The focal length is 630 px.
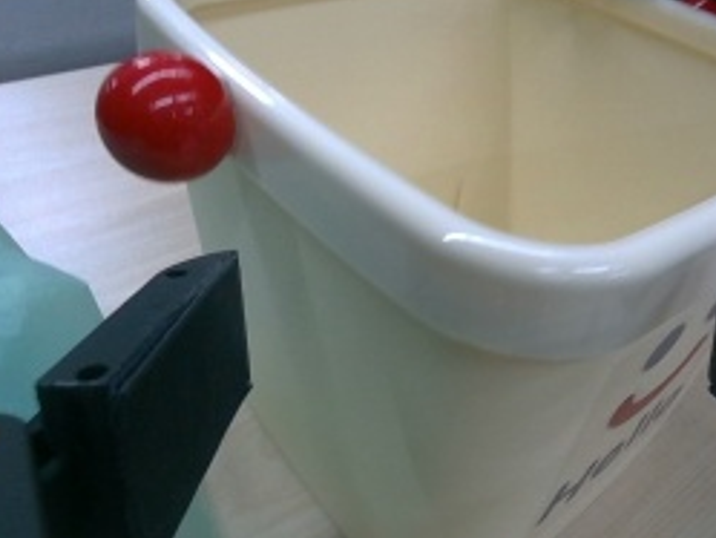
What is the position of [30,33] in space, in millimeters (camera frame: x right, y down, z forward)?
(-1019, -742, 2044)

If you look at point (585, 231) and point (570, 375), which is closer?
point (570, 375)

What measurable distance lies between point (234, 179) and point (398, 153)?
0.12 meters

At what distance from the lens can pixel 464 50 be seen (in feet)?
0.82

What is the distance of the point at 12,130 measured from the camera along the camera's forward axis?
15.39 inches

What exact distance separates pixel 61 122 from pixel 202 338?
14.45 inches

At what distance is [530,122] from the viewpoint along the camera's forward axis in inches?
10.02

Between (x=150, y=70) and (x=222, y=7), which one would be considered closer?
(x=150, y=70)

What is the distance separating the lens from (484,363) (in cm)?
9.6

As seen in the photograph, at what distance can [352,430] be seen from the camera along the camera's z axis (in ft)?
0.54

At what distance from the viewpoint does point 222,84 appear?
12.5 centimetres

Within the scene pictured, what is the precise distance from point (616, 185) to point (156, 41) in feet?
0.55

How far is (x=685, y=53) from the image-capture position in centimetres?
19.1

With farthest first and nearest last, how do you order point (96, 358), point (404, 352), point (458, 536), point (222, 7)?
point (222, 7) > point (458, 536) > point (404, 352) > point (96, 358)

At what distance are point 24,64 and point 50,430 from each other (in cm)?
211.0

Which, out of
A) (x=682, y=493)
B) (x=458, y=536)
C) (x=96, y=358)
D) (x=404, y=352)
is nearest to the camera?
(x=96, y=358)

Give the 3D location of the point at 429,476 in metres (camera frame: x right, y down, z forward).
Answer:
(0.017, 0.048, 0.145)

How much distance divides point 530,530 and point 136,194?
267mm

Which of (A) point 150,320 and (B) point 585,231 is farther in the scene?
(B) point 585,231

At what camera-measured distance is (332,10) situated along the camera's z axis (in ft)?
0.68

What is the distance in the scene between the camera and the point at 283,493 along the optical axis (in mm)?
226

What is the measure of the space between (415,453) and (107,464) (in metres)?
0.08

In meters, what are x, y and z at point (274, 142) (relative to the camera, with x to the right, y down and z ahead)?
(-0.015, -0.024, 0.119)
